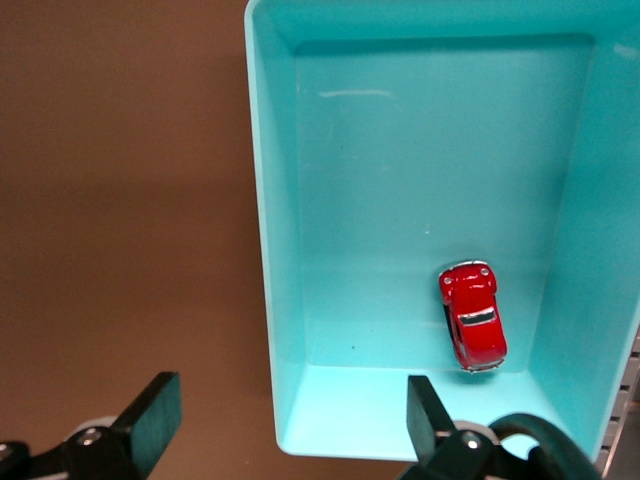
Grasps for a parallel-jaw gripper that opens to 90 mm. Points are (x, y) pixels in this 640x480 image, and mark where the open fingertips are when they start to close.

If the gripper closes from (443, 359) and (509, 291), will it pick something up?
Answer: No

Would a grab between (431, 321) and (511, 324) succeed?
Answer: Yes

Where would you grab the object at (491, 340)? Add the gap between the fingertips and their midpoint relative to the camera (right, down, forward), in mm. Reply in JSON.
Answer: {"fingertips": [[433, 320], [506, 307]], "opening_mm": 65, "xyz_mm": [133, 65, 348]}

